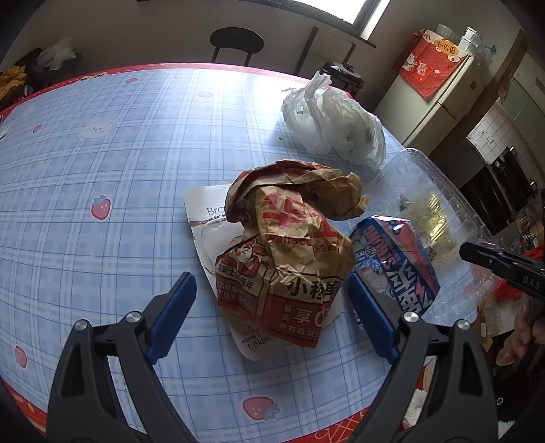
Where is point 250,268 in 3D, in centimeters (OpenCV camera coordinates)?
(-1.3, 3.0, 12.3)

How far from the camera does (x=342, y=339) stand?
167 millimetres

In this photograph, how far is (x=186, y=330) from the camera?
137 mm

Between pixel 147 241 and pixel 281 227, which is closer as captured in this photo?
pixel 281 227

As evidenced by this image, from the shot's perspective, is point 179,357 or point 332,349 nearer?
point 179,357

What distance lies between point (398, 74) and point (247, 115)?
169.2 cm

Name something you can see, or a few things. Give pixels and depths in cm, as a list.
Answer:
- crumpled paper bag (289, 245): 11.8 cm

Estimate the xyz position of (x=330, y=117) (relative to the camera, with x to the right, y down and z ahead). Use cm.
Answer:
(7.6, -13.3, 24.4)

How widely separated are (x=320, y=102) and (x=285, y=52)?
3.999ft

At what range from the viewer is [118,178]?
182mm

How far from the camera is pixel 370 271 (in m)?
0.185

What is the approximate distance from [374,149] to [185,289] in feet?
1.045

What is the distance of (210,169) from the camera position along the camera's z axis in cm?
22.3

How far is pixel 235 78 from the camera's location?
0.365 meters

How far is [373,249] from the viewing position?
0.191m

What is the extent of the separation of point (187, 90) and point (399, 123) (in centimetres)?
162.0

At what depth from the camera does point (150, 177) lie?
19.5 centimetres

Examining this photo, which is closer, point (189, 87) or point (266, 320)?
point (266, 320)
